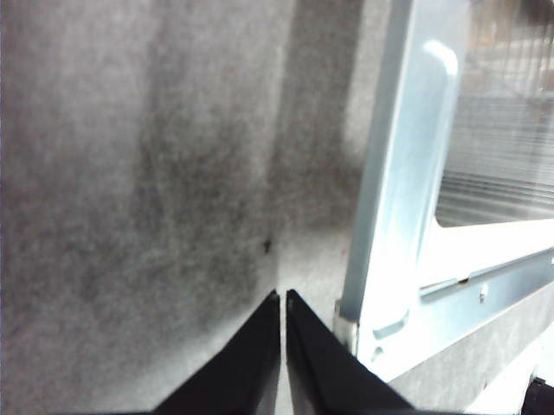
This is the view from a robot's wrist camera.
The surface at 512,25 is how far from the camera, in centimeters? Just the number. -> 23.1
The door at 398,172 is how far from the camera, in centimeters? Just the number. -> 9.4
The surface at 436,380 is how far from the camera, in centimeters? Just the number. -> 26.5
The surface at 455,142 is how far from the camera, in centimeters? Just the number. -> 20.9
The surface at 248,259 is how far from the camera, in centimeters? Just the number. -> 12.4
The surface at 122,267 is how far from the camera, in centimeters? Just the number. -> 9.6
